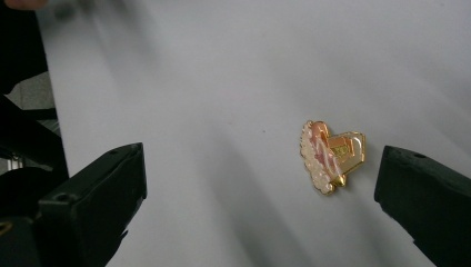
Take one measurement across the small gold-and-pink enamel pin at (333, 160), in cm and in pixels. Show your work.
Physical size ≈ 2.8 cm
Endpoints: (301, 151), (356, 167)
Apparent size = √((356 − 301)² + (167 − 151)²) = 57 px
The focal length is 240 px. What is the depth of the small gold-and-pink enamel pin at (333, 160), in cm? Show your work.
Depth = focal length × physical size ÷ apparent size = 240 × 2.8 ÷ 57 = 11.8 cm
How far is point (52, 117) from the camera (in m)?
1.264
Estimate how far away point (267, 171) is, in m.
0.132
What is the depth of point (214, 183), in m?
0.139
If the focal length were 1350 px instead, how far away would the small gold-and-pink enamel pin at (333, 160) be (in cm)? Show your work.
Depth = focal length × physical size ÷ apparent size = 1350 × 2.8 ÷ 57 = 66.3 cm
